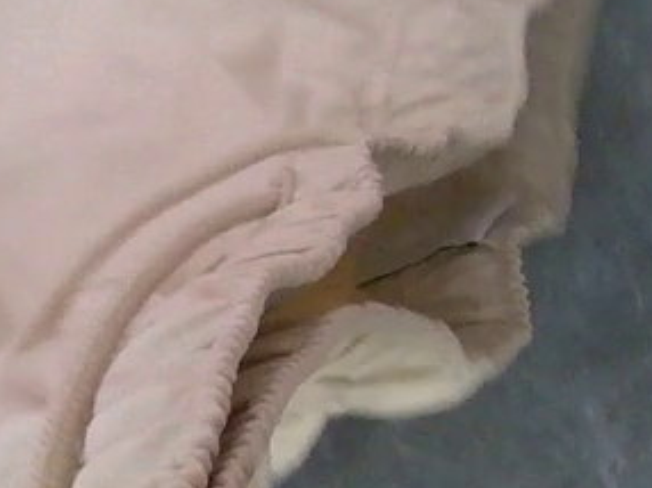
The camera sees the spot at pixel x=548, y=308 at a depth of 0.287 m.
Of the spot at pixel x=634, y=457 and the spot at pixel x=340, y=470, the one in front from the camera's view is the spot at pixel x=634, y=457.
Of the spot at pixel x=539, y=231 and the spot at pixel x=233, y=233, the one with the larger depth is the spot at pixel x=539, y=231.
